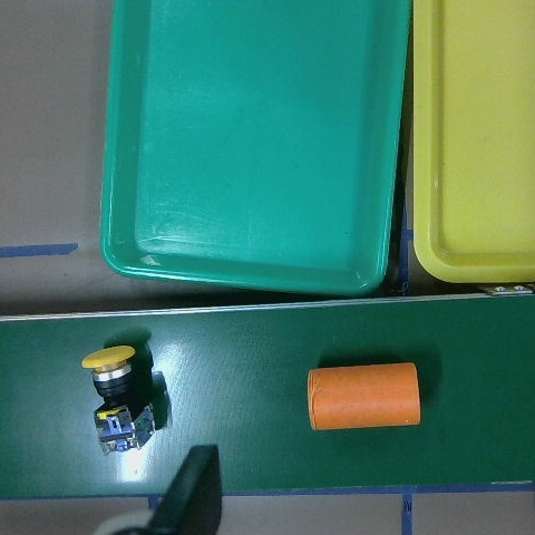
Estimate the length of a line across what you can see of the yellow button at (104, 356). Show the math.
True span ≈ 4.0 cm
Edges: (81, 362), (134, 350)
Apparent span = √((134 − 81)² + (362 − 350)²) = 54 px
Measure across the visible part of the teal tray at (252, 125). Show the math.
True span ≈ 25.1 cm
Edges: (106, 131), (396, 148)
Apparent span = √((396 − 106)² + (148 − 131)²) = 290 px
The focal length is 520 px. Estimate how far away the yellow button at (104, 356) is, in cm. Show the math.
Distance from the camera = focal length × true span ÷ apparent span = 520 × 4.0 ÷ 54 = 38.5 cm
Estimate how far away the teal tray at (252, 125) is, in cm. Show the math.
Distance from the camera = focal length × true span ÷ apparent span = 520 × 25.1 ÷ 290 = 45.0 cm
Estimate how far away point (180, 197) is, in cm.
47.1
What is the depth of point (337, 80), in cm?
45.8
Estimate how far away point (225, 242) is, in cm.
47.3
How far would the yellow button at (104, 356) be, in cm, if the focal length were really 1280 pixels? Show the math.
Distance from the camera = focal length × true span ÷ apparent span = 1280 × 4.0 ÷ 54 = 94.8 cm
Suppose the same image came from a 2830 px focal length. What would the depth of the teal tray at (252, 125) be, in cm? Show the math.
Distance from the camera = focal length × true span ÷ apparent span = 2830 × 25.1 ÷ 290 = 244.9 cm
